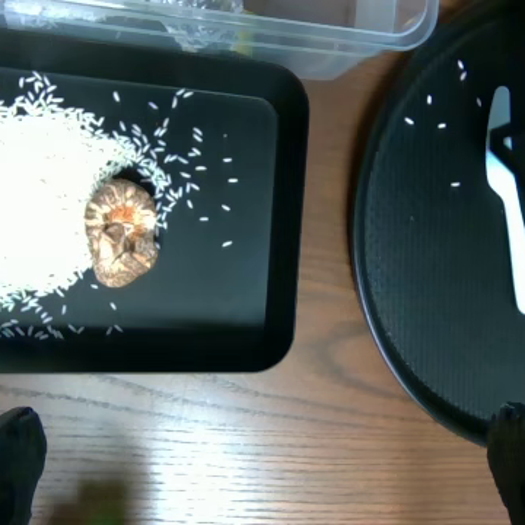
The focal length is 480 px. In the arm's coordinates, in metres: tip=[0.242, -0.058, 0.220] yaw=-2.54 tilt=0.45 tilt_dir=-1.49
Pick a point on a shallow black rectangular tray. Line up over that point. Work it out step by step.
Shallow black rectangular tray: at (207, 311)
Going straight down, the gripper lands at: (187, 289)
Gap right in the image: about 0.012 m
Gap up in the image: about -0.016 m
Image right, in the arm's axes = (cos(yaw), sin(yaw)) = (cos(-2.54), sin(-2.54)) = (-0.824, -0.566)
Image up, in the arm's axes = (-sin(yaw), cos(yaw)) = (0.566, -0.824)
Move = gap right * image right + gap up * image up = 0.012 * (-0.824, -0.566) + (-0.016) * (0.566, -0.824) = (-0.019, 0.006) m
Goal = tip + move = (0.242, -0.058) + (-0.019, 0.006) = (0.223, -0.052) m
Distance to move = sqrt((-0.019)^2 + 0.006^2) = 0.01992 m
Lined up already (within 0.02 m)? 0.01992 < 0.02, so yes
